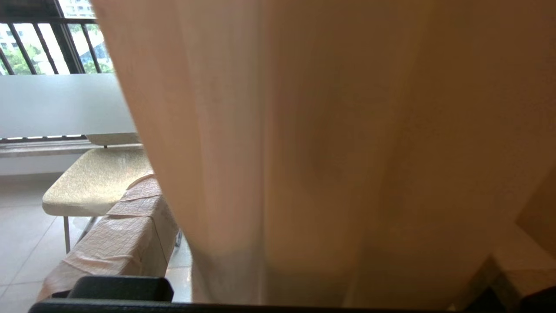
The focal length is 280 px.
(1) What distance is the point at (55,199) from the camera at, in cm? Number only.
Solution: 117.2
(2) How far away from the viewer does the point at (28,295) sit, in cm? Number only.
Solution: 122.8
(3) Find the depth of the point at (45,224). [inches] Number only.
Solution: 59.8
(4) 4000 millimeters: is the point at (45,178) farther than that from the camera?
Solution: Nope
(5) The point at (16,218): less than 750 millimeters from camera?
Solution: Nope
